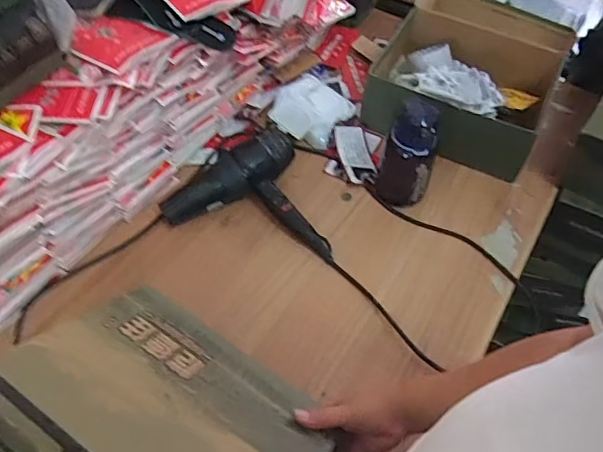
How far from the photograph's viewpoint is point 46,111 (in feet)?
2.33

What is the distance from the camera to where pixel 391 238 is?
0.85m

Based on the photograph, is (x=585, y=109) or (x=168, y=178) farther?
(x=585, y=109)

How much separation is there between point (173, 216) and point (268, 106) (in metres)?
0.30

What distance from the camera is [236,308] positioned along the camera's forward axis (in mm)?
766

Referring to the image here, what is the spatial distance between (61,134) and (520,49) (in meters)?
0.86

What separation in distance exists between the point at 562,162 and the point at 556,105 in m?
0.13

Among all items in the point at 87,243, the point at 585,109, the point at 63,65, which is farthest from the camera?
the point at 585,109

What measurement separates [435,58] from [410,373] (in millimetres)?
612

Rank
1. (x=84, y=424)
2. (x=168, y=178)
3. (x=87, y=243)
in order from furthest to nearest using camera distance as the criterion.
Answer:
(x=168, y=178) > (x=87, y=243) > (x=84, y=424)

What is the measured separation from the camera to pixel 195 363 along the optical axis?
585 millimetres

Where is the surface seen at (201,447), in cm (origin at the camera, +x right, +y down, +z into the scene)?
(-9.6, 21.3, 50.0)

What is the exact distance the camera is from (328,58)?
3.685ft

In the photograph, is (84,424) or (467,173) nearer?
(84,424)

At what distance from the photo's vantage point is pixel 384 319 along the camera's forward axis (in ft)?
2.52

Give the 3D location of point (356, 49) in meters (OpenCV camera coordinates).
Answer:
(0.119, -0.384, 1.106)

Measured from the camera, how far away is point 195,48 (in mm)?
808

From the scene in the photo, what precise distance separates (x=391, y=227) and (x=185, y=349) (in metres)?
0.42

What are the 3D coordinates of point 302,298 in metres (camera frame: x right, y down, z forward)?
(0.002, 0.112, 0.784)

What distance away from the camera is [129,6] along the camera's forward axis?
0.81 m

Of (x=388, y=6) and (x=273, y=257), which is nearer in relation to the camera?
(x=273, y=257)

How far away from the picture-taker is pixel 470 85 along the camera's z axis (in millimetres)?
898

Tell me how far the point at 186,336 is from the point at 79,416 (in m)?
0.15
